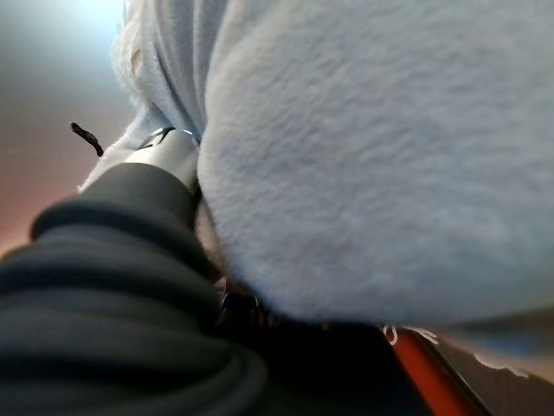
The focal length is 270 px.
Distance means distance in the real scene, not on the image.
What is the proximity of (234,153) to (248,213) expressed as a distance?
0.69 inches

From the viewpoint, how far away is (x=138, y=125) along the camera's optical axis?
13.3cm

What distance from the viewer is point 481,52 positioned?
0.051 metres

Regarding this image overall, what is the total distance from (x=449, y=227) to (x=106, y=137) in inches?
31.87

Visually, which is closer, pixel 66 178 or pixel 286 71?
pixel 286 71

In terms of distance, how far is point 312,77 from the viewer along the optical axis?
0.065 meters

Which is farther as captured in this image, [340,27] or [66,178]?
[66,178]

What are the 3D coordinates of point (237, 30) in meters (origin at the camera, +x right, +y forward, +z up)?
(-0.006, 0.079, 0.046)

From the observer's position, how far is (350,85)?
0.199 feet

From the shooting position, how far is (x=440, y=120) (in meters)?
0.053

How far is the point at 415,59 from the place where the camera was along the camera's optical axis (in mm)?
55

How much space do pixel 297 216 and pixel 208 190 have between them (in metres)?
0.029

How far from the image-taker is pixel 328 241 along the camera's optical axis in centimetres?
6.3

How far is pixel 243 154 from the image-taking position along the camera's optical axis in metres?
0.075

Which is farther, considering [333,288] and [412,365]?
[412,365]

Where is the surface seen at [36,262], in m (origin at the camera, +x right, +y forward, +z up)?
(-0.035, 0.044, -0.011)

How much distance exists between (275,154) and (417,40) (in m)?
0.037
